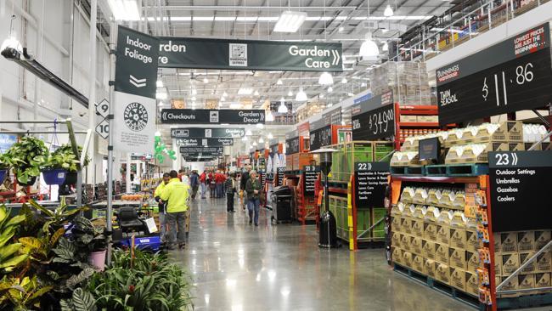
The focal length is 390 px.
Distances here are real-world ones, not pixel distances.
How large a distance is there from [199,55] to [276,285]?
441 cm

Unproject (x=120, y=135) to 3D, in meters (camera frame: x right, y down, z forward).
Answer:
(-1.43, -0.18, 3.61)

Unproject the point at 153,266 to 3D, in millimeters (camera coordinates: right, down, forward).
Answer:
(-1216, 1098, 3902)

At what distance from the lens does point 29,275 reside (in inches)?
118

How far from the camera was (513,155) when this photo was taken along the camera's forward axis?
450cm

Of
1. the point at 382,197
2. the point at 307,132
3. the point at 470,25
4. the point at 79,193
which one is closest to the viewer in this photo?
the point at 79,193

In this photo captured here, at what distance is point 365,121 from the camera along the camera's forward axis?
29.9 ft

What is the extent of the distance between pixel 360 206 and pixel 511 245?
379 cm

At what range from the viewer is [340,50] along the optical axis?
26.7 feet

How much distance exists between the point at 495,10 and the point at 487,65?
5.67 metres

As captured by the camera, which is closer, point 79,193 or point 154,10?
point 79,193

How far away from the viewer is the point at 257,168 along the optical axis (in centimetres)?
2230

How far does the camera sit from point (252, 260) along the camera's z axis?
24.2ft

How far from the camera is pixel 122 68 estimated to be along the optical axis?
3580mm

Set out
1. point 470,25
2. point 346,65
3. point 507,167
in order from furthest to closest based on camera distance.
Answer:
point 346,65 > point 470,25 > point 507,167

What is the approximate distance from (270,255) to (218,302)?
292 cm

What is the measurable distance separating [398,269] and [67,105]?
40.7ft

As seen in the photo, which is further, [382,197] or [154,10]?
[154,10]

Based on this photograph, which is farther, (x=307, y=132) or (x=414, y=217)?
(x=307, y=132)

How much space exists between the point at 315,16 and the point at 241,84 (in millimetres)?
10780

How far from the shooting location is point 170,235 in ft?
28.4

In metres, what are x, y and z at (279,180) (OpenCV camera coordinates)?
(0.16, 1.04, 16.41)

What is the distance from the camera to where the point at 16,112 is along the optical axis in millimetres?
10273
